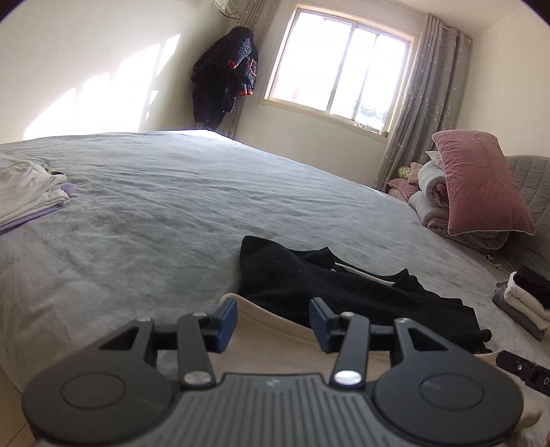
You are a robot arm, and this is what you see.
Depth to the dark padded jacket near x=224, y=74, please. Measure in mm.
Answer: I'd say 2076 mm.
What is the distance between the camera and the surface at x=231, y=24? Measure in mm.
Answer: About 2088 mm.
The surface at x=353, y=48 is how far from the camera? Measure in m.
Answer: It's 2.171 m away.
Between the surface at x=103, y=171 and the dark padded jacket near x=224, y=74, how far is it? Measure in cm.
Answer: About 215.6 cm, straight-line.
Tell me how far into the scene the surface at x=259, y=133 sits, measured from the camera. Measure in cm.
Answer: Depth: 263.5 cm.
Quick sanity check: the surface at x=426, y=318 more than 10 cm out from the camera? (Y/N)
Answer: Y
